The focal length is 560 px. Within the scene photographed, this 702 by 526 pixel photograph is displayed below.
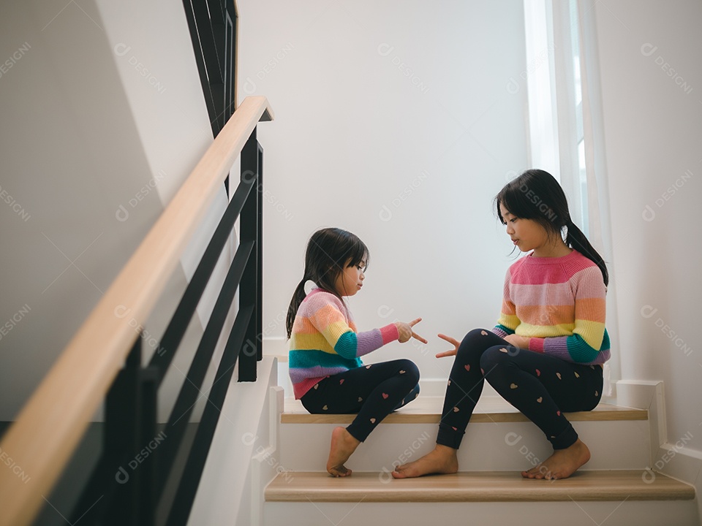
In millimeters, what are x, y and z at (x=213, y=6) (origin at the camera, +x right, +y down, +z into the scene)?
(-366, -685, 1492)

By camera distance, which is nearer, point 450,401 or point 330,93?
point 450,401

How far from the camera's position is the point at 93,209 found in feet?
4.54

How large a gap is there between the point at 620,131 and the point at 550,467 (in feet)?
3.15

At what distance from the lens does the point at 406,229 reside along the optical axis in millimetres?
2523

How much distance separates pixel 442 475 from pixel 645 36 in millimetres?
1271

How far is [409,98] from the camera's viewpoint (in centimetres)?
260

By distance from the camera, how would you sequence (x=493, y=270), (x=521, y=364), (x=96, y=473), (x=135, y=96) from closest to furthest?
(x=96, y=473) < (x=135, y=96) < (x=521, y=364) < (x=493, y=270)

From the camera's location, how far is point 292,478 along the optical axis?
1392mm

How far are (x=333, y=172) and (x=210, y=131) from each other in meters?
1.09

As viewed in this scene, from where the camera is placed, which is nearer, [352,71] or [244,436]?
[244,436]

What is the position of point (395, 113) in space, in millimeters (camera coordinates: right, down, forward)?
(205, -685, 2589)

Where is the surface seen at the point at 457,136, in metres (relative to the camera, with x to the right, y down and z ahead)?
(0.48, -0.57, 2.57)

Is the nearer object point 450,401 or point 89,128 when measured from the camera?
point 89,128

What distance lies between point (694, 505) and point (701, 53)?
100 centimetres

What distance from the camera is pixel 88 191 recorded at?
1.35m

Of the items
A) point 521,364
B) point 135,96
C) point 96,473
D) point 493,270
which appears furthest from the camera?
point 493,270

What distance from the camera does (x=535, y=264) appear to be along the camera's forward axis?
65.4 inches

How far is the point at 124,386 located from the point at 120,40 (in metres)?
0.82

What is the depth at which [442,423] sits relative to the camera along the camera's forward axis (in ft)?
4.77

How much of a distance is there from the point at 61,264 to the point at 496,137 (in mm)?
1894

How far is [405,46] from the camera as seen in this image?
2631 millimetres

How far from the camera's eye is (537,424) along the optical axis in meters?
1.41
